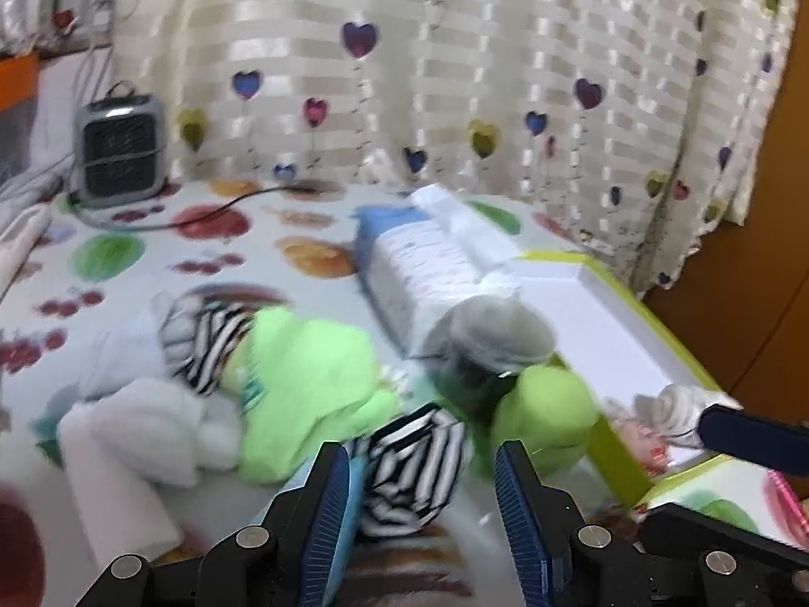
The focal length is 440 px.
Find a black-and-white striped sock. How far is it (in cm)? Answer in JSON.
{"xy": [412, 475], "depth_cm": 20.8}
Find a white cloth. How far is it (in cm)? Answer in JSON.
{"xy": [137, 432], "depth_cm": 17.5}
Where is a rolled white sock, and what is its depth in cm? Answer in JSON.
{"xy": [667, 409], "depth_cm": 28.8}
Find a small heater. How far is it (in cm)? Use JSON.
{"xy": [119, 149], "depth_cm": 38.1}
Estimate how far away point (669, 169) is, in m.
0.875
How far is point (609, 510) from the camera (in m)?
0.250
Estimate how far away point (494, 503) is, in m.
0.240
